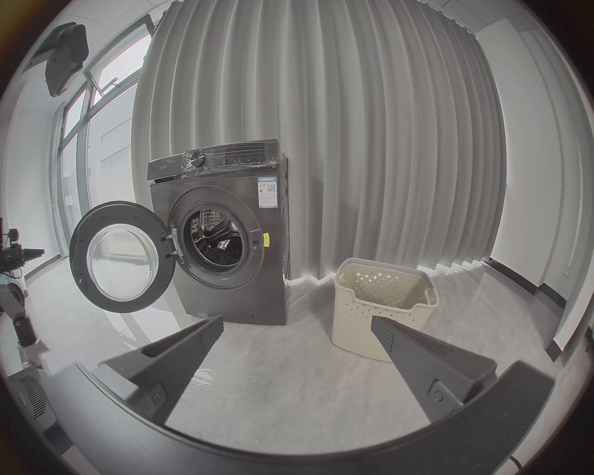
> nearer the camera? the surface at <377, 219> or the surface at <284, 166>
The surface at <284, 166> is nearer.
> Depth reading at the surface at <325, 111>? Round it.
Approximately 77 centimetres.
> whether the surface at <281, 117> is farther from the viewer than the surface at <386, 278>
Yes.
